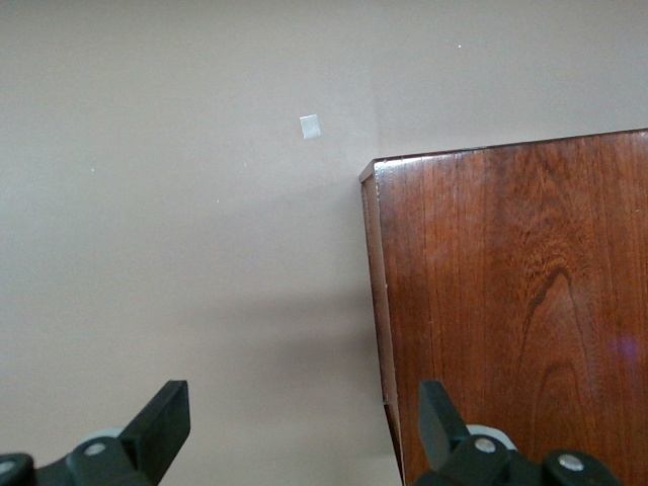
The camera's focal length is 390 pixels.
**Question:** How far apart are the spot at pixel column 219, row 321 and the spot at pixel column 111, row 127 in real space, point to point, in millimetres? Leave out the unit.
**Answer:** 312

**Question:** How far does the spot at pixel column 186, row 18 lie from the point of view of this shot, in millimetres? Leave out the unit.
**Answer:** 526

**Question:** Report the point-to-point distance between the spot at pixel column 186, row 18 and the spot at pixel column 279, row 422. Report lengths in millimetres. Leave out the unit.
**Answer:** 588

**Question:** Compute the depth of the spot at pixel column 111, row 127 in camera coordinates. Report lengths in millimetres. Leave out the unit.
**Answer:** 544

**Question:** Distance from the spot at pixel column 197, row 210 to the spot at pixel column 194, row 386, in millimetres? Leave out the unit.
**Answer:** 262

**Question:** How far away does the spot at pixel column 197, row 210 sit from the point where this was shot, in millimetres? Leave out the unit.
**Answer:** 555

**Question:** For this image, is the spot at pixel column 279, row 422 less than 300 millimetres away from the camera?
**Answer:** No.

